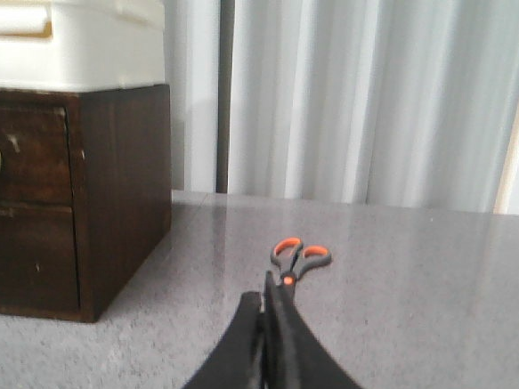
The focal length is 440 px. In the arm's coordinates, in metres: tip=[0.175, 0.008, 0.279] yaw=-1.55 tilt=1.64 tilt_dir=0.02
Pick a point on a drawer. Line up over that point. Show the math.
Drawer: at (28, 137)
Spot straight below the gripper: below the image
Offset right in the image ~ -0.192 m
Offset up in the image ~ 0.254 m
Image right, in the arm's axes = (cos(yaw), sin(yaw)) = (cos(-1.55), sin(-1.55)) = (0.021, -1.000)
Image up, in the arm's axes = (-sin(yaw), cos(yaw)) = (1.000, 0.021)
Move = offset right * image right + offset up * image up = -0.192 * (0.021, -1.000) + 0.254 * (1.000, 0.021) = (0.250, 0.197) m
New position = tip + move = (0.175, 0.008) + (0.250, 0.197) = (0.425, 0.205) m
Distance to move = sqrt(0.250**2 + 0.197**2) = 0.318 m
Lined up to begin with (within 0.02 m)? 0.318 >= 0.02, so no
